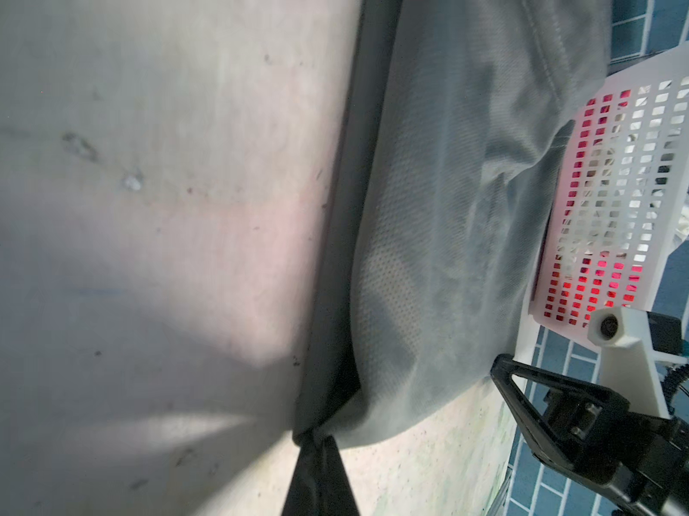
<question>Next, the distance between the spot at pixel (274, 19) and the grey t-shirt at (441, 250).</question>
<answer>About 9 centimetres.</answer>
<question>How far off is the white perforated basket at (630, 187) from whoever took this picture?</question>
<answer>About 36 centimetres.</answer>
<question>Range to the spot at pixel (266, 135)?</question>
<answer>About 8 centimetres.</answer>
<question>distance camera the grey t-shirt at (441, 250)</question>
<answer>About 12 centimetres.</answer>
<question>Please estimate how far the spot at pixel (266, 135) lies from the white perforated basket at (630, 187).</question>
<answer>About 43 centimetres.</answer>
